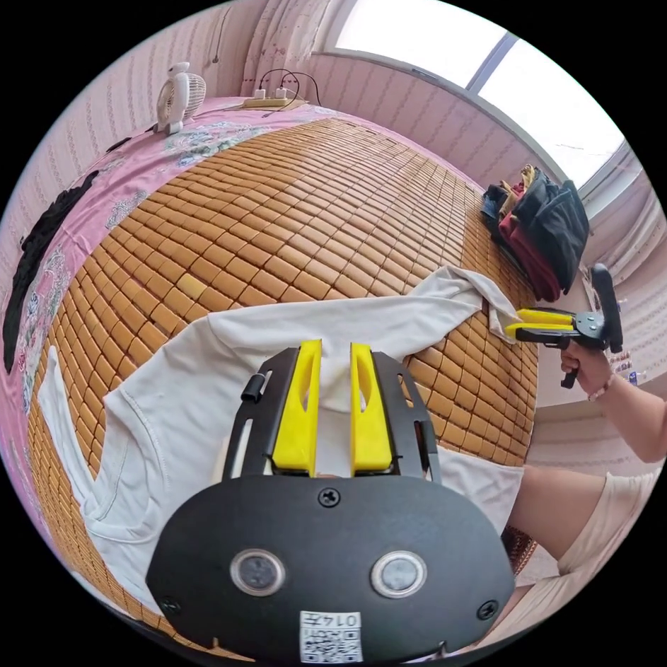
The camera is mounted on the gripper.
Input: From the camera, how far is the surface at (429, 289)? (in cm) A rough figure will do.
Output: about 31 cm
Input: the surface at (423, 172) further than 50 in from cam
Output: no
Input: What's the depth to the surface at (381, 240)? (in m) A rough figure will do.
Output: about 0.32 m
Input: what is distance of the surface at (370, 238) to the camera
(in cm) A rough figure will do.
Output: about 32 cm
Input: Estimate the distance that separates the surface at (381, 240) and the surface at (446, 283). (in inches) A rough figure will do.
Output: about 6 in
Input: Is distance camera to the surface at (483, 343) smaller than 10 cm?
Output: no
